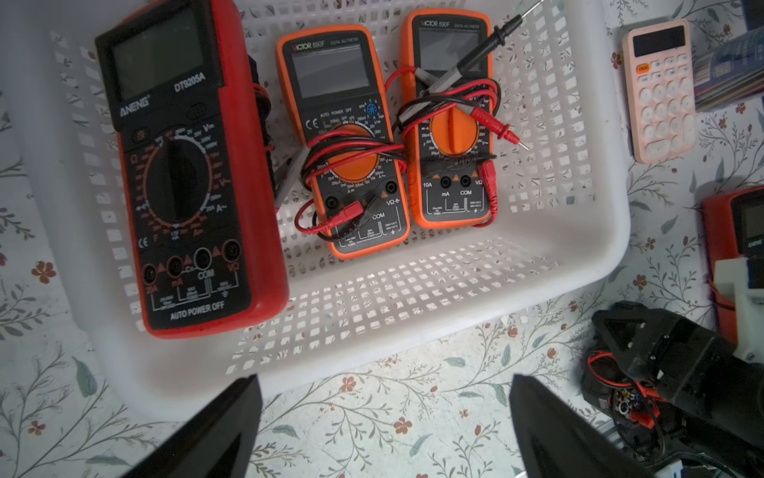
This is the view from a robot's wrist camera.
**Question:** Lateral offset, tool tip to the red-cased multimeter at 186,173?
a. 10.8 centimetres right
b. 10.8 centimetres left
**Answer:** b

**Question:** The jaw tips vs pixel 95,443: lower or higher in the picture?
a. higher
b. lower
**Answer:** a

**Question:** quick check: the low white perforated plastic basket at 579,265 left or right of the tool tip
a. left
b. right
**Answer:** b

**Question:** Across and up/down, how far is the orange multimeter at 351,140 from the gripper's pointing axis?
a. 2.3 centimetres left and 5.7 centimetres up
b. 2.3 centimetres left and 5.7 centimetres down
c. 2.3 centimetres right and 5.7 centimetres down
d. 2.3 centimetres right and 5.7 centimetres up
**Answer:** a

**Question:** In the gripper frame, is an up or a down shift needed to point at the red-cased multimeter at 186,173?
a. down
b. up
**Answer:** b

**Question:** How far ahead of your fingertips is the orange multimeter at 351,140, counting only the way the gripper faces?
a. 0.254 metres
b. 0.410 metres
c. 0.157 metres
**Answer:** c

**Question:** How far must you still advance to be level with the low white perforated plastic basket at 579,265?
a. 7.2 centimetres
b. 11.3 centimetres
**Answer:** b

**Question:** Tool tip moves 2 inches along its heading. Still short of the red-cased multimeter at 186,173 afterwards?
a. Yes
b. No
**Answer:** a

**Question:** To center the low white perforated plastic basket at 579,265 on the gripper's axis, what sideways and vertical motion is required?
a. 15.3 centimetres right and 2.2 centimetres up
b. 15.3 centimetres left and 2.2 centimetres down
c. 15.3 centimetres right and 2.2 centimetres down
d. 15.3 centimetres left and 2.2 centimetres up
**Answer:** c

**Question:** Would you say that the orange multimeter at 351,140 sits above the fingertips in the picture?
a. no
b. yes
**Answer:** b

